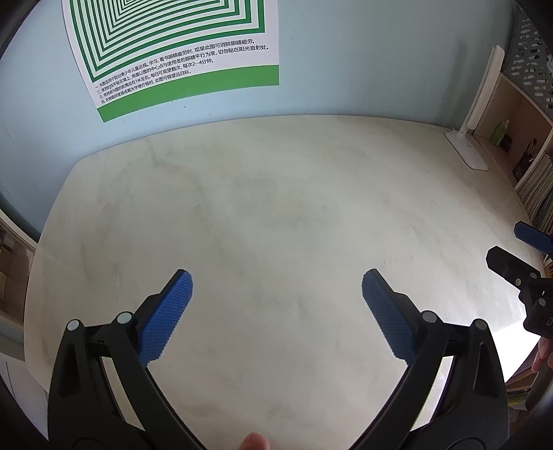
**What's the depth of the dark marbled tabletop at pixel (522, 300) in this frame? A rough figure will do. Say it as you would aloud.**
can't see any dark marbled tabletop

**Locate the tabletop with one point.**
(277, 208)

**what is distance of the spot at (136, 184) to the camera
A rough figure will do. Say it as you would aloud.**
thirty-four centimetres

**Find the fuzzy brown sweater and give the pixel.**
fuzzy brown sweater not found

**Say whether the poster at pixel (180, 52) sits closer to the lens than the spot at (384, 312) does. Yes or no?**
no

